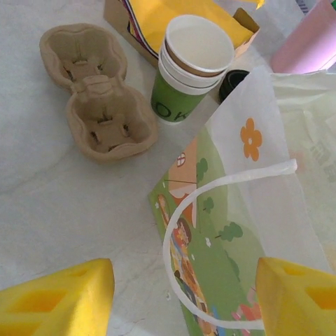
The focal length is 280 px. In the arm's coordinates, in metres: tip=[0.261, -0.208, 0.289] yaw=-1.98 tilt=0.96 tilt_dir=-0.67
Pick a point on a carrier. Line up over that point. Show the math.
Carrier: at (99, 91)
Spot straight below the gripper: (104, 295)
Gap right in the picture ≈ -0.040 m
Gap up in the picture ≈ 0.241 m
Picture right, in the arm's axes = (cos(yaw), sin(yaw)) = (cos(-1.98), sin(-1.98)) = (-0.398, -0.917)
Picture up, in the arm's axes = (-sin(yaw), cos(yaw)) = (0.917, -0.398)
Move = gap right · picture right + gap up · picture up = -0.040 · (-0.398, -0.917) + 0.241 · (0.917, -0.398) = (0.237, -0.059) m
Goal = tip + move = (0.261, -0.208) + (0.237, -0.059) = (0.498, -0.267) m
Length of the move = √(0.237² + (-0.059)²) = 0.244 m
Already lined up (within 0.02 m)? 0.244 ≥ 0.02, so no
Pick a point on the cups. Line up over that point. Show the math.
Cups: at (197, 56)
Spot straight below the gripper: (104, 295)
Gap right in the picture ≈ 0.062 m
Gap up in the picture ≈ 0.250 m
Picture right, in the arm's axes = (cos(yaw), sin(yaw)) = (cos(-1.98), sin(-1.98)) = (-0.398, -0.917)
Picture up, in the arm's axes = (-sin(yaw), cos(yaw)) = (0.917, -0.398)
Move = gap right · picture right + gap up · picture up = 0.062 · (-0.398, -0.917) + 0.250 · (0.917, -0.398) = (0.205, -0.156) m
Goal = tip + move = (0.261, -0.208) + (0.205, -0.156) = (0.466, -0.364) m
Length of the move = √(0.205² + (-0.156)²) = 0.258 m
Already lined up (within 0.02 m)? 0.258 ≥ 0.02, so no
